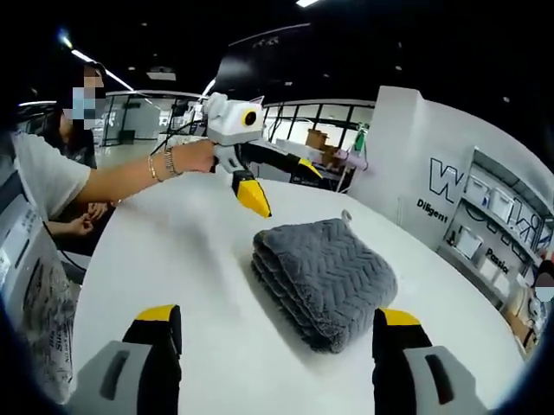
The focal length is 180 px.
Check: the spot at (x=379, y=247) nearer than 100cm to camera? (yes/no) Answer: Yes
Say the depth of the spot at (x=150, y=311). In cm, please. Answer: 7.6cm
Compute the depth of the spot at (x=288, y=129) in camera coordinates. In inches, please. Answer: 189.4in
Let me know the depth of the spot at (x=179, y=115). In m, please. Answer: 2.369m
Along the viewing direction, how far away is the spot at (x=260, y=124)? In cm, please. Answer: 24.9cm
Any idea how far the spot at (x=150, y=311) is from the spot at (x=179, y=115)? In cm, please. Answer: 336.0cm
